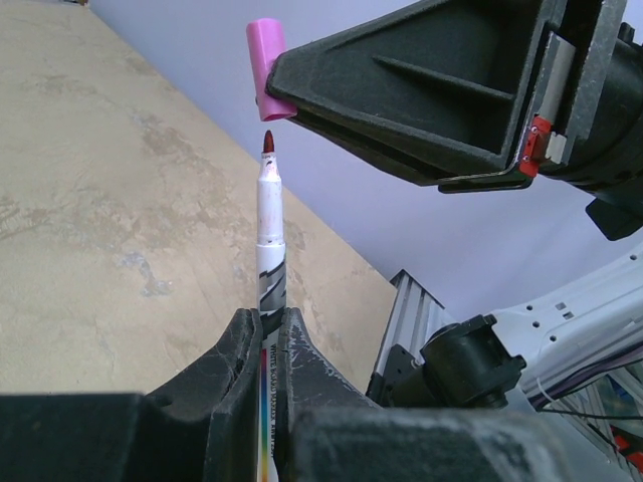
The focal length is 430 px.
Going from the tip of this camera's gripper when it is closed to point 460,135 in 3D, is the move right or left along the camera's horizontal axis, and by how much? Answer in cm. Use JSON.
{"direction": "right", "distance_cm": 6.4}

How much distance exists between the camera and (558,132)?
147 mm

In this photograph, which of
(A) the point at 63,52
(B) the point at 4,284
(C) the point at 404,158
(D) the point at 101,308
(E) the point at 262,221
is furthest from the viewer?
(A) the point at 63,52

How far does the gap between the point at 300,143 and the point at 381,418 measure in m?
0.71

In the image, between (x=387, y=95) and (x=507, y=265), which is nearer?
(x=387, y=95)

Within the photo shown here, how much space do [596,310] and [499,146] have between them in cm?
35.2

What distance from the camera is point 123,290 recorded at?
0.38 metres

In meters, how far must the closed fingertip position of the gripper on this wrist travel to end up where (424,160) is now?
0.07

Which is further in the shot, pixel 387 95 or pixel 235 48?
pixel 235 48

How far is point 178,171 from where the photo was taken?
553 millimetres

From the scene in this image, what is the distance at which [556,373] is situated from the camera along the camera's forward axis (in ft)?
2.21

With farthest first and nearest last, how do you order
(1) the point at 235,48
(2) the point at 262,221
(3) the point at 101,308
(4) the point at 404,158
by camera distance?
(1) the point at 235,48 → (3) the point at 101,308 → (4) the point at 404,158 → (2) the point at 262,221

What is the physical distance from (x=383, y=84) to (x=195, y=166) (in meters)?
0.49

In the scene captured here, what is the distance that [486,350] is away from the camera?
425mm

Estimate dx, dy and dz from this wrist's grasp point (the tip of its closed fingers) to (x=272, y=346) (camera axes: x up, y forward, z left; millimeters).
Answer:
(-6, -18, -2)

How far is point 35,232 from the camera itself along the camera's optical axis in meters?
0.36

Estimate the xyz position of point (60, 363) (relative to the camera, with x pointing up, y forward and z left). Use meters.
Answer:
(-0.089, 0.303, 0.191)

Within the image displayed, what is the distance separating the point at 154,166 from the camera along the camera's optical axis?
530mm

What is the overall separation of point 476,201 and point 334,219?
9.06 inches

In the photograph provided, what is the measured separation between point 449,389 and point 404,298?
11.30 inches

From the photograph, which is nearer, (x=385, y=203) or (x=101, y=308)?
(x=101, y=308)

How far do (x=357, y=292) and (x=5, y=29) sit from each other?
1.895ft

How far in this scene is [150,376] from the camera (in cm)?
34.2

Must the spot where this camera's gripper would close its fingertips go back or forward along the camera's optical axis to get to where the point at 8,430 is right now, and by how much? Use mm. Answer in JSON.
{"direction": "back", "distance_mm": 118}

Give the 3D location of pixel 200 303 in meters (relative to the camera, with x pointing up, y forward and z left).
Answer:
(-0.063, 0.429, 0.123)

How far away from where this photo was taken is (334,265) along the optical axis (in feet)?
2.12

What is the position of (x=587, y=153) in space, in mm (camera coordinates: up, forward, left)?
(35, 177, -105)
